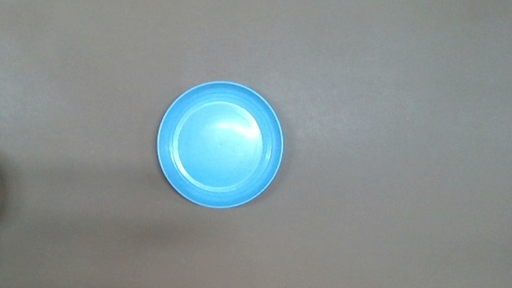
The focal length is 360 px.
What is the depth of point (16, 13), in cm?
57.0
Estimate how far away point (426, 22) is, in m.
0.55
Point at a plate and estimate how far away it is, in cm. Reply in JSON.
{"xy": [221, 134], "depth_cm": 58.2}
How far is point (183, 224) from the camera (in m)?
0.61
